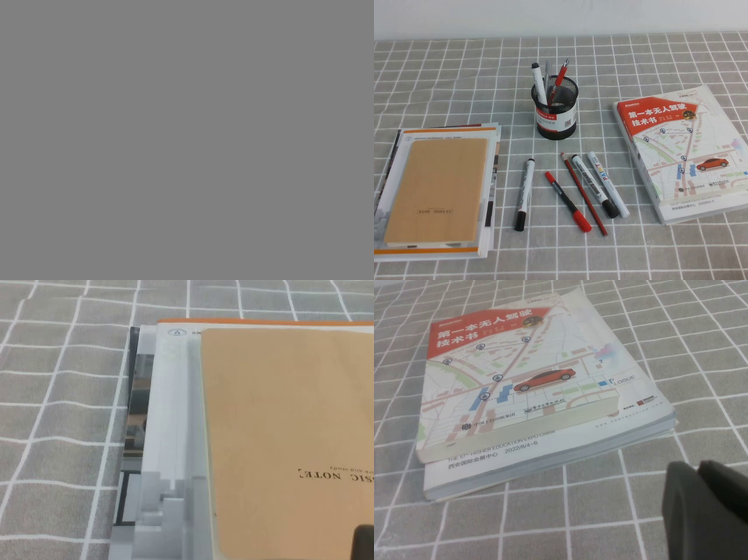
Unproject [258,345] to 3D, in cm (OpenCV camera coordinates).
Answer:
(5.1, -5.3, 38.3)

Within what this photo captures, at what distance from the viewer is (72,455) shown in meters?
0.337

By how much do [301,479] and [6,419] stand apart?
0.685 feet

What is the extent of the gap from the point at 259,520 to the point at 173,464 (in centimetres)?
6.9

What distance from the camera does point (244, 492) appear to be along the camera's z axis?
0.855ft

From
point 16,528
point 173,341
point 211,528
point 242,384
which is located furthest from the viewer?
point 173,341

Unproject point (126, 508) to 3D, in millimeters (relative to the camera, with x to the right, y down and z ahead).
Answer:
(-33, 48, 290)

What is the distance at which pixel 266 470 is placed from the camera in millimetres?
274

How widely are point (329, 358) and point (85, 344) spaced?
20.2 centimetres

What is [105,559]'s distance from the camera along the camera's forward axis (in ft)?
0.888

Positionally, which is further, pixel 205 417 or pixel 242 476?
pixel 205 417

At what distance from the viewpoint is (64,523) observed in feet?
0.954

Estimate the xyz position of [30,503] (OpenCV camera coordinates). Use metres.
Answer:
(-0.089, 0.048, 0.303)

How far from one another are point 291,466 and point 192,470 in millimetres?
54

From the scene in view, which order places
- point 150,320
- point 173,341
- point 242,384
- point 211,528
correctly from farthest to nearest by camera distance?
point 150,320 → point 173,341 → point 242,384 → point 211,528

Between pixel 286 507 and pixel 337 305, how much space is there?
325 mm

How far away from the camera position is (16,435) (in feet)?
1.158

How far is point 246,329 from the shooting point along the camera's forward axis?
404mm

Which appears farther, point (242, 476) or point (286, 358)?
point (286, 358)

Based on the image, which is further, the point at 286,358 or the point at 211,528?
the point at 286,358

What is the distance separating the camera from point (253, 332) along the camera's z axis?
1.311ft

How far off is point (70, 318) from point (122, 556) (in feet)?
0.942

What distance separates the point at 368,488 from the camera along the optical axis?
0.264 meters
